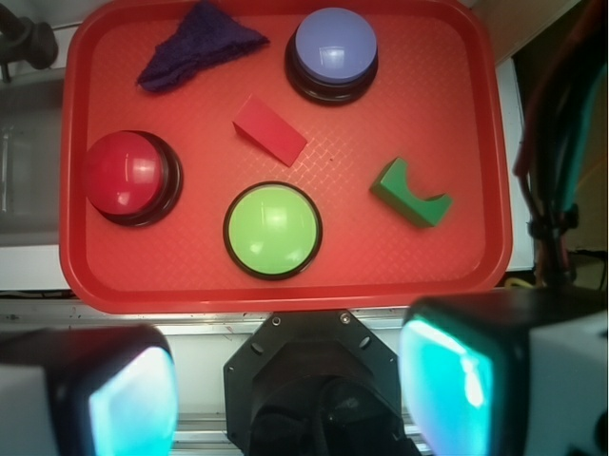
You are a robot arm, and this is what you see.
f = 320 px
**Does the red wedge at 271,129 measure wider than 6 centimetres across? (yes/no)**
No

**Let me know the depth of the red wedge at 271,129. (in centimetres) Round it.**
27 centimetres

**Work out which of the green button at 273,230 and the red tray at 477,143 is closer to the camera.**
The green button

